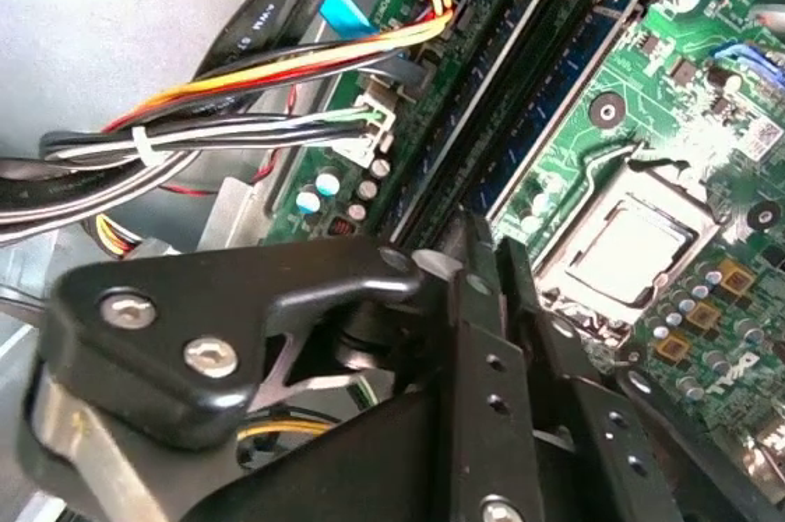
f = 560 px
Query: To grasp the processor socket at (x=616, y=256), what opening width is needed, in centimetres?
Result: approx. 6 cm
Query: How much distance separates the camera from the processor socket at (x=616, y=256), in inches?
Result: approx. 8 in
